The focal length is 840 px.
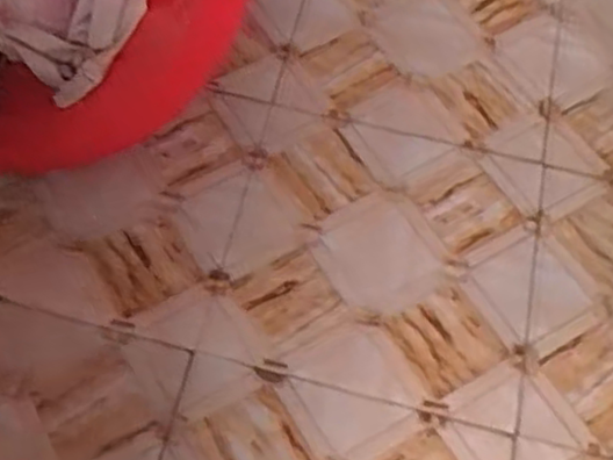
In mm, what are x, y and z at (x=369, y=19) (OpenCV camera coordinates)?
(74, -246, 987)

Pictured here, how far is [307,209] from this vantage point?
2.821 ft

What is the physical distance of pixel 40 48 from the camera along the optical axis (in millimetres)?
759

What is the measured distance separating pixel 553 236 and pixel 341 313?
23.6 centimetres

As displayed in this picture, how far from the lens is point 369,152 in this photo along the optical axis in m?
0.910

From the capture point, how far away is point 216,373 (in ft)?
2.550

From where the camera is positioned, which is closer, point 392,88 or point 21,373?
point 21,373

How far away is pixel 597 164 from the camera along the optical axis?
92.3 cm

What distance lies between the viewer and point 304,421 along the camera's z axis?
2.514 ft

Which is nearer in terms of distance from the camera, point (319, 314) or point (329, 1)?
point (319, 314)

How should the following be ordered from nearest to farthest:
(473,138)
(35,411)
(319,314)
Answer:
(35,411), (319,314), (473,138)

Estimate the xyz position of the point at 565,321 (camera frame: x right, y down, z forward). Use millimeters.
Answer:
(247, 87, 830)

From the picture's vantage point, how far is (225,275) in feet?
2.692

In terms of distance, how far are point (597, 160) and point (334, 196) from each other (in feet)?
0.946

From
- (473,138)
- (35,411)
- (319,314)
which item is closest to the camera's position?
(35,411)

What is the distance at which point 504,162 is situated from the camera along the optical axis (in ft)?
3.001

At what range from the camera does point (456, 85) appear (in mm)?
962

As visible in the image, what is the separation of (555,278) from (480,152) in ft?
0.516

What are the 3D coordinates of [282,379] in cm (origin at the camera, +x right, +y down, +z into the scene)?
(-2.2, 13.7, 78.2)

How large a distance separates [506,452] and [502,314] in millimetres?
131

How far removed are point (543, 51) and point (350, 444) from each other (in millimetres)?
509

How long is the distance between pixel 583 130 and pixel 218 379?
48.3cm

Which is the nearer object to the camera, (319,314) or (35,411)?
(35,411)
